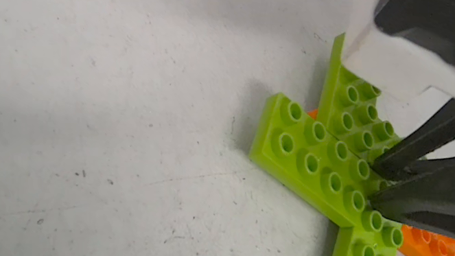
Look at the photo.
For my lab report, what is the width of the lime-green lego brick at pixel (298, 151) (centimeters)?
3.2 cm
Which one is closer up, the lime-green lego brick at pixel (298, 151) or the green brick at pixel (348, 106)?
The lime-green lego brick
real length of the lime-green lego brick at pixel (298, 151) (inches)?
2.6 in
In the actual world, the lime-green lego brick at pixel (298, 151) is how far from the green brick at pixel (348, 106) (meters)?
0.049 m
